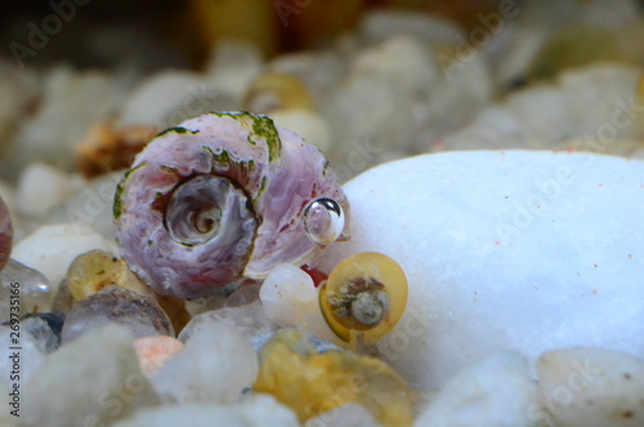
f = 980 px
Now find how far the spiral snail shell seen at [226, 205] is from the white pebble seen at [58, 249].
Answer: approximately 2.2 cm
At what distance from the camera does the translucent pebble seen at [117, 314] appear?
Answer: approximately 7.2 cm
depth of the white pebble seen at [58, 249]
Answer: approximately 8.9 cm
Camera-to-spiral snail shell seen at [226, 205] range?
Answer: approximately 7.6 cm
Quick one: depth of the orange pebble seen at [155, 352]?
Answer: approximately 6.6 cm
Are the camera and pixel [244, 160] more than 10 cm apart? Reply YES or NO.
Answer: NO
